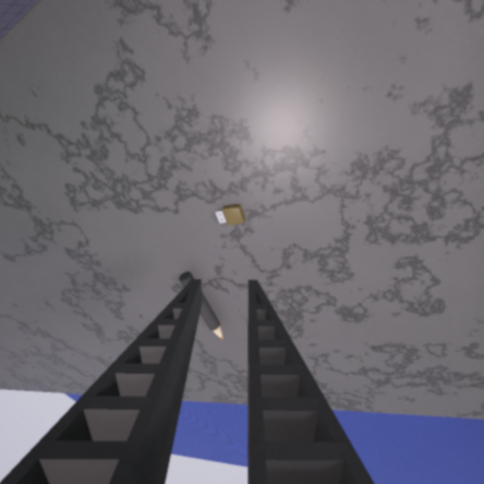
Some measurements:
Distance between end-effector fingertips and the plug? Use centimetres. 14.9 cm
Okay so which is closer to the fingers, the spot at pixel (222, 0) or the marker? the spot at pixel (222, 0)
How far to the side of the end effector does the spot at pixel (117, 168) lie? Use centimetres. left 12.8 cm
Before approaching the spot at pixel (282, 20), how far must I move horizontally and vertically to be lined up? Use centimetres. right 3.5 cm; up 14.1 cm
